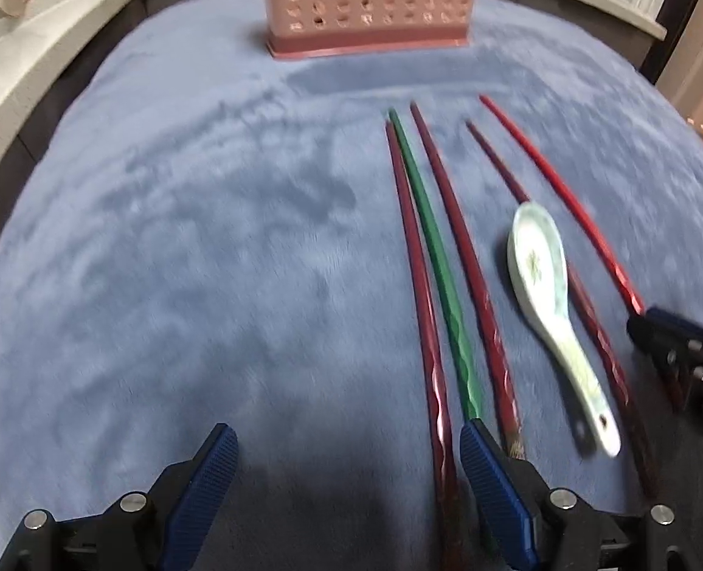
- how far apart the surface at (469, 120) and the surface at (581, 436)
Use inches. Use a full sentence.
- Measured point to point, the surface at (469, 120) and the surface at (581, 436) are 7.8 inches apart.
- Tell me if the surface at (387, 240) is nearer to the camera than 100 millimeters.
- No.
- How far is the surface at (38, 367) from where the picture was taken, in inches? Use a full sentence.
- The camera is separated from the surface at (38, 367) by 5.2 inches.
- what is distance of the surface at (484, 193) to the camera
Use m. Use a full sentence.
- Seen from the camera, the surface at (484, 193) lies at a depth of 0.193 meters.
